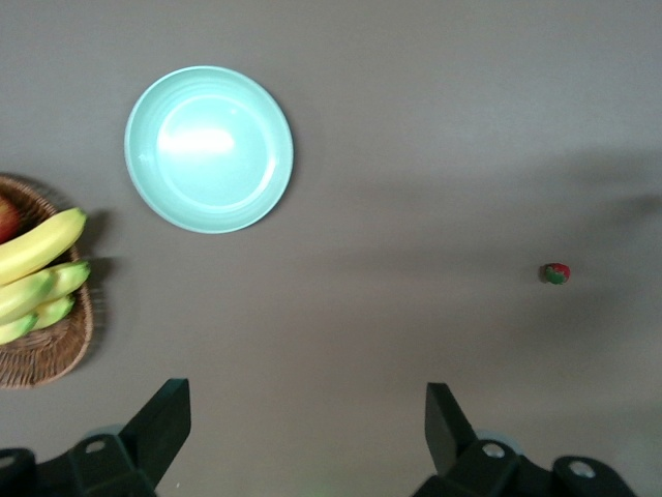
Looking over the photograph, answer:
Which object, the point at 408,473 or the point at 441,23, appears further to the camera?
the point at 408,473

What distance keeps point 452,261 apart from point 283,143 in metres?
0.291

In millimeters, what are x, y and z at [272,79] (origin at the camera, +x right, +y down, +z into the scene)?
(-77, -217, 499)

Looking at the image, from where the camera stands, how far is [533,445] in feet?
2.227

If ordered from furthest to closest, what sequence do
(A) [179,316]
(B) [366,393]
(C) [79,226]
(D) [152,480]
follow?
1. (B) [366,393]
2. (A) [179,316]
3. (C) [79,226]
4. (D) [152,480]

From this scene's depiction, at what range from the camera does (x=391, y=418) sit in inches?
24.98

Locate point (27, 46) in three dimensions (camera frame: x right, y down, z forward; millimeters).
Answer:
(-355, -239, 462)

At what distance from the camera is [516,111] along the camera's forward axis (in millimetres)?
543

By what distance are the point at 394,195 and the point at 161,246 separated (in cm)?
32.1

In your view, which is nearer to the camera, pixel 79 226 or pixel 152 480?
pixel 152 480

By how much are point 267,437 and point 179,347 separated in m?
0.197

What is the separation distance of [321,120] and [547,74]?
0.314 m

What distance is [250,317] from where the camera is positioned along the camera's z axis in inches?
22.37

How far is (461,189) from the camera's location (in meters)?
0.560

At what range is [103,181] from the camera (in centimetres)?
50.5

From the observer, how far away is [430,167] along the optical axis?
54.8 cm

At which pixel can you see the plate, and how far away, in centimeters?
(209, 150), 50.5 centimeters

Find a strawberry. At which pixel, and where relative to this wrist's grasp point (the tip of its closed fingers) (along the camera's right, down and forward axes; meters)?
(557, 272), offset (0.335, -0.033, 0.416)

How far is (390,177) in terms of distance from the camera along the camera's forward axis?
545mm
